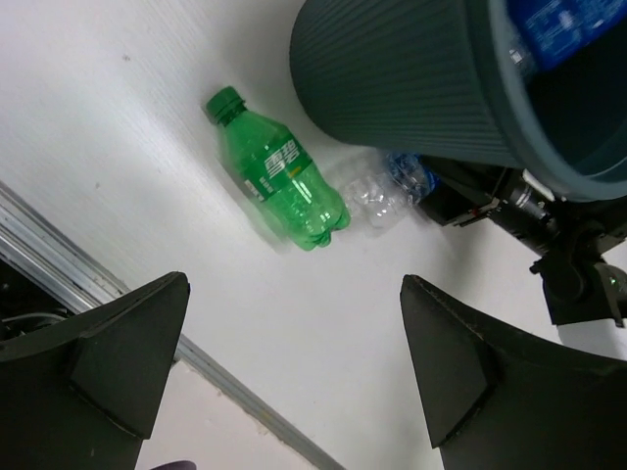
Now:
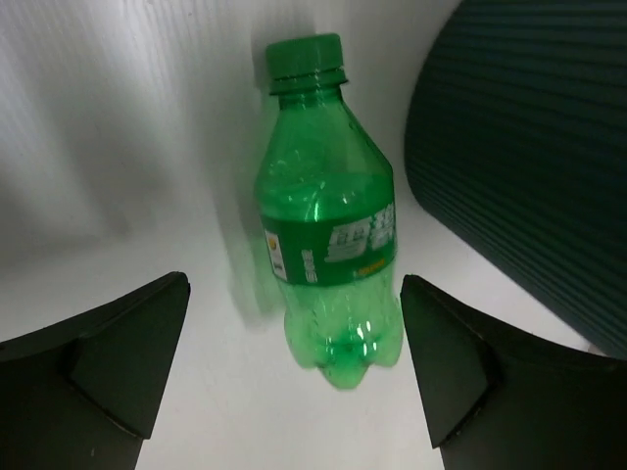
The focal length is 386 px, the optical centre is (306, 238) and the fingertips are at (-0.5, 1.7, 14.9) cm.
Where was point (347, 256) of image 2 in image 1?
[278, 171]
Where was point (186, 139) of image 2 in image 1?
[192, 159]
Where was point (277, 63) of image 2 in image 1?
[211, 108]
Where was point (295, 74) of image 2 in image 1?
[220, 109]
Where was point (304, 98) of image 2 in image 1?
[230, 116]
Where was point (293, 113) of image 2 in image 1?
[229, 124]
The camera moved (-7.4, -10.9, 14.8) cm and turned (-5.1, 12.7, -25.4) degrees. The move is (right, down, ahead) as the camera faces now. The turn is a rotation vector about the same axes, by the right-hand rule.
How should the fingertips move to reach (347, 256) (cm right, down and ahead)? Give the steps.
In image 1: (278, 171)
Lens distortion: small
Corrected for the turn = (278, 171) rotated by (5.1, -12.7, 25.4) degrees = (232, 108)
Disparity in y = 108 - 256 = -148 px
Pixels from centre = 108 - 238 = -130 px
Depth = (focal length · move down - pixels from centre · move ahead) / disparity = (386 · (-10.9) - (-130) · 14.8) / (-148) = (-4207.4 - (-1924)) / (-148) = -2283.4 / (-148) = 15.4 cm
Right of the camera = (x - centre x) · depth / focal length = (347 - 306) · 15.4 / 386 = 1.6 cm
Down from the camera = (y - centre y) · depth / focal length = (256 - 238) · 15.4 / 386 = 0.7 cm
Offset = (right, down, depth) - fingertips = (1.6, 0.7, 15.4) - (-0.5, 1.7, 14.9) = (2.1, -1.0, 0.5) cm
Is that point where the fingertips would close? maybe
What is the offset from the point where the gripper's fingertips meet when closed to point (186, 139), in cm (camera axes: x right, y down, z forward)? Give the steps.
In image 1: (192, 159)
Lens distortion: small
Corrected for the turn = (192, 159) rotated by (5.1, -12.7, 25.4) degrees = (149, 48)
Disparity in y = 48 - 139 = -91 px
Pixels from centre = 48 - 238 = -190 px
Depth = (focal length · move down - pixels from centre · move ahead) / disparity = (386 · (-10.9) - (-190) · 14.8) / (-91) = (-4207.4 - (-2812)) / (-91) = -1395.4 / (-91) = 15.3 cm
Right of the camera = (x - centre x) · depth / focal length = (186 - 306) · 15.3 / 386 = -4.8 cm
Down from the camera = (y - centre y) · depth / focal length = (139 - 238) · 15.3 / 386 = -3.9 cm
Offset = (right, down, depth) - fingertips = (-4.8, -3.9, 15.3) - (-0.5, 1.7, 14.9) = (-4.3, -5.6, 0.4) cm
Is that point where the fingertips would close? no
